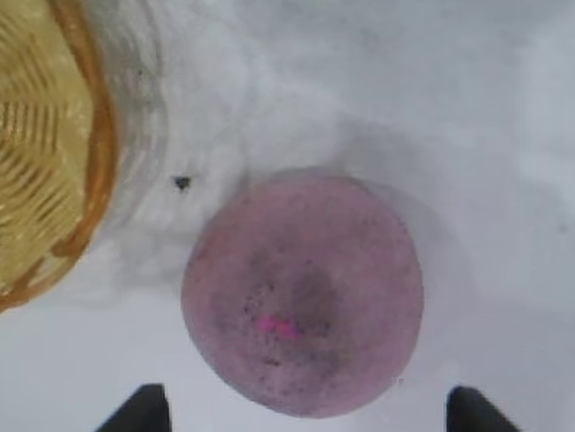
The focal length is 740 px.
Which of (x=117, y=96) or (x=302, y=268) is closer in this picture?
(x=302, y=268)

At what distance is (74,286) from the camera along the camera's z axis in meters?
0.222

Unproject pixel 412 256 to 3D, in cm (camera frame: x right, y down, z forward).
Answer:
(3.2, 1.0, 18.7)

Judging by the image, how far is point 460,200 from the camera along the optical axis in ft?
0.648

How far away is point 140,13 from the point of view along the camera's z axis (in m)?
0.202

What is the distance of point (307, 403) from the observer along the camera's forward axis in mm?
170

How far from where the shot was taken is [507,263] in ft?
0.653

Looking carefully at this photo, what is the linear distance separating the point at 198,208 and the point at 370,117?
0.055m

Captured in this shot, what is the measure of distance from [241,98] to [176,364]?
0.082m

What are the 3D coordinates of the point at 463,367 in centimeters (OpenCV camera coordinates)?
(5.0, 4.3, 20.8)

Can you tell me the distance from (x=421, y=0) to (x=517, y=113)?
0.038m

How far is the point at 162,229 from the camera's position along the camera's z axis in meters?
0.213

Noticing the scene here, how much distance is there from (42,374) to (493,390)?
0.445ft

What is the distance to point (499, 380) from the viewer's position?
207mm

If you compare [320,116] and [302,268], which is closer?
[302,268]

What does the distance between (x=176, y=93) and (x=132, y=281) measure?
0.057 meters

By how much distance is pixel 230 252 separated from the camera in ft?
0.564

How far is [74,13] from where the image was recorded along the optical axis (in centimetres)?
17.2

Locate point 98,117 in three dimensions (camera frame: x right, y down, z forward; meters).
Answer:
(-0.043, -0.023, 0.174)

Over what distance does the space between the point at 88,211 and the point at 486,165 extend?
0.334ft

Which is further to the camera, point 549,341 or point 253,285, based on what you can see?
point 549,341
